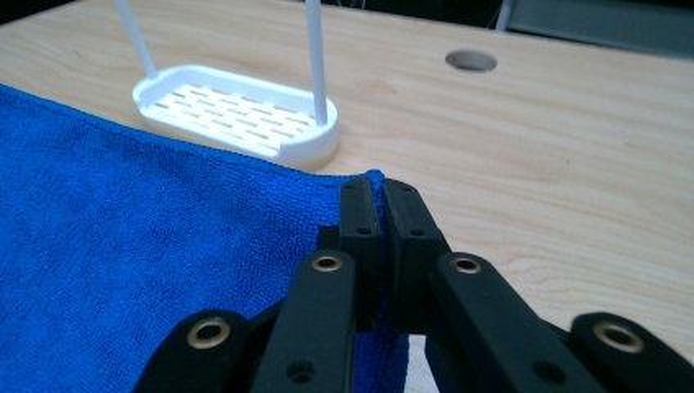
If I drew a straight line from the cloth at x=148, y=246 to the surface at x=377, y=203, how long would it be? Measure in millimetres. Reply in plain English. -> The actual distance between the cloth at x=148, y=246 and the surface at x=377, y=203 is close to 112 millimetres.
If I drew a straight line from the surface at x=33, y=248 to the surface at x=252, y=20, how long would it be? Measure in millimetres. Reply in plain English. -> The actual distance between the surface at x=33, y=248 and the surface at x=252, y=20 is close to 365 millimetres.
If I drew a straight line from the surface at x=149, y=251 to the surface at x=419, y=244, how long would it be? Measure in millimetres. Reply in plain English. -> The actual distance between the surface at x=149, y=251 and the surface at x=419, y=244 is close to 132 millimetres.
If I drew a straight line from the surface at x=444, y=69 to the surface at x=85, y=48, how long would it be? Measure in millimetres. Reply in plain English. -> The actual distance between the surface at x=444, y=69 and the surface at x=85, y=48 is close to 389 millimetres.
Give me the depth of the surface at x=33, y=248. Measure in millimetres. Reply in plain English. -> From the lens, the surface at x=33, y=248 is about 169 millimetres away.
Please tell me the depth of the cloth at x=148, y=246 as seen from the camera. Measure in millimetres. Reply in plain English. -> The estimated depth of the cloth at x=148, y=246 from the camera is 159 millimetres.
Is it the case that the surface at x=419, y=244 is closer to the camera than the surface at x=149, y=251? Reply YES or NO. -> YES.
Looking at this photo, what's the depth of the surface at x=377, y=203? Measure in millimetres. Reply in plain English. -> The z-distance from the camera to the surface at x=377, y=203 is 107 millimetres.
